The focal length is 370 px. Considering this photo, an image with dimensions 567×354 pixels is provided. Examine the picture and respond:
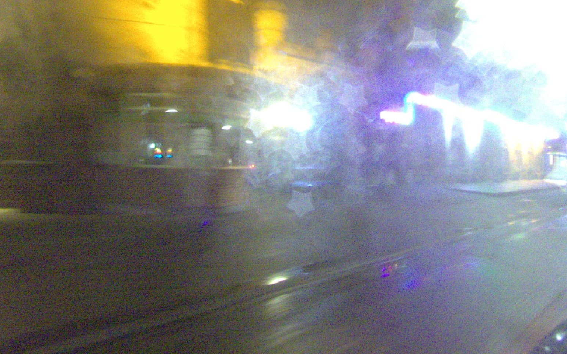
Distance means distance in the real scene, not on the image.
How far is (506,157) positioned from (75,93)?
34114 mm

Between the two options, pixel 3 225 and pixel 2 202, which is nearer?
pixel 3 225

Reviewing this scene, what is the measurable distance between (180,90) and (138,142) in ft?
8.54

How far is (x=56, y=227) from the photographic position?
6.92 m

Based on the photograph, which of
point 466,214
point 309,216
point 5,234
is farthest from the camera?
point 466,214

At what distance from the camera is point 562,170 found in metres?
44.2

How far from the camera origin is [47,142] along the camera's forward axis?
794 centimetres

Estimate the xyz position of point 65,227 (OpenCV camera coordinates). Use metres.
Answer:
(-4.30, 0.96, 6.93)

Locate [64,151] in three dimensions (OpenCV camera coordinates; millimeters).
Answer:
(-5085, -562, 8096)

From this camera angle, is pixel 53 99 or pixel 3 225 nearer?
pixel 3 225

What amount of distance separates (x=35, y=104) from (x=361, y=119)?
569 inches

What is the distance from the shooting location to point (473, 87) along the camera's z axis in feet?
88.2

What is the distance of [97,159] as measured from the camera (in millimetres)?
8862

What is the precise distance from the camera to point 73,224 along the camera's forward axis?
712 centimetres

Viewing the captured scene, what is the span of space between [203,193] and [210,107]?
202cm

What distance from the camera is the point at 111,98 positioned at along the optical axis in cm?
886

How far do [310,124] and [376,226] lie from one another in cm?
2841

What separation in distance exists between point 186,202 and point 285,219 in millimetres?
2380

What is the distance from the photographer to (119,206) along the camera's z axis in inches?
341

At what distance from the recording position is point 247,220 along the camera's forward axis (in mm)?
8488

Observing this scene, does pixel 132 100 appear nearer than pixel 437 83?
Yes

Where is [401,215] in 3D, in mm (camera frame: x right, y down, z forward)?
(3335, 1048, 10804)

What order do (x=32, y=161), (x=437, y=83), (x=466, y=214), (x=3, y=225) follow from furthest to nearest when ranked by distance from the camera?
(x=437, y=83), (x=466, y=214), (x=32, y=161), (x=3, y=225)
